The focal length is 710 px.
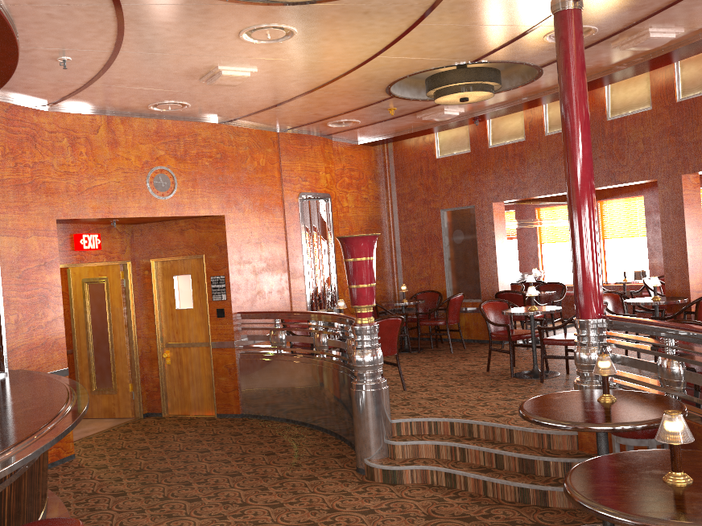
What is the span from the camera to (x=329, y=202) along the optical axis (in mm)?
10178

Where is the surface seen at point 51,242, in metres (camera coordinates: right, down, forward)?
(-3.02, -0.21, 7.16)

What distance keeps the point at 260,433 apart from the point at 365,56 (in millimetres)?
4092

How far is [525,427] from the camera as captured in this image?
564 cm

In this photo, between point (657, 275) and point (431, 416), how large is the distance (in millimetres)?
6628

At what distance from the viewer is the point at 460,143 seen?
1073 centimetres

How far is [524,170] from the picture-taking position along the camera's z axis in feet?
32.3

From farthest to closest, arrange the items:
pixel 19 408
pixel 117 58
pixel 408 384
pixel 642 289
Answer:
pixel 642 289 → pixel 408 384 → pixel 117 58 → pixel 19 408

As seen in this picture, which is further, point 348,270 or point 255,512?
point 348,270

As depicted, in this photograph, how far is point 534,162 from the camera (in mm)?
9698

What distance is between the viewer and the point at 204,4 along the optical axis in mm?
4750

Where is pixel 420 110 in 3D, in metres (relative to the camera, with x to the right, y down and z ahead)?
(0.87, -1.92, 8.97)

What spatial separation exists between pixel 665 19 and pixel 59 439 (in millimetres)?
5535

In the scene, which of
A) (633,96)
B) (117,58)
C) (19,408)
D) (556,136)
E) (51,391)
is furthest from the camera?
(556,136)

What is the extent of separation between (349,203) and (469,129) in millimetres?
2083

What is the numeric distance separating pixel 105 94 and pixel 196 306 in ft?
9.66

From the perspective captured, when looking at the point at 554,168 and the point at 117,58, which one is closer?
the point at 117,58

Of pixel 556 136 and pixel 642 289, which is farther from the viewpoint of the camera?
pixel 642 289

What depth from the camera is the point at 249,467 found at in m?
6.49

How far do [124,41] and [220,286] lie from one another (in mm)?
3782

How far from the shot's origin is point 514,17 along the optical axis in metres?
5.55

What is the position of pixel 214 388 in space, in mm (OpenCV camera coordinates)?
(-1664, 1536, 8694)

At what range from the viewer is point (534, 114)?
9629 mm
